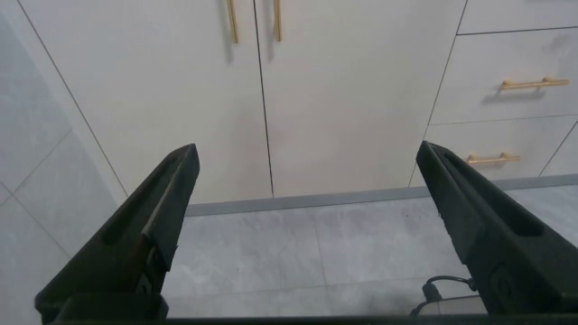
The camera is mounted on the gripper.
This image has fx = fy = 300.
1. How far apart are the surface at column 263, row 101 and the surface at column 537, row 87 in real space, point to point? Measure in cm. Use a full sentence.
Measured in 3D, the distance from the surface at column 263, row 101 to the surface at column 537, row 87 is 66.0 cm.
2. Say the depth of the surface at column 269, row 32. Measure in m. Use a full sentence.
Relative to the camera, the surface at column 269, row 32 sits at a depth of 0.552 m.
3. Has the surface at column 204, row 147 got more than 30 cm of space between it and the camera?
yep
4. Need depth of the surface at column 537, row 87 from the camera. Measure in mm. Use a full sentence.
Measured from the camera, the surface at column 537, row 87 is 697 mm away.
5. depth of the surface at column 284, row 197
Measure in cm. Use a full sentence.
In this image, the depth of the surface at column 284, row 197 is roughly 87.8 cm.
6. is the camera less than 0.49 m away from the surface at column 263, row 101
nope
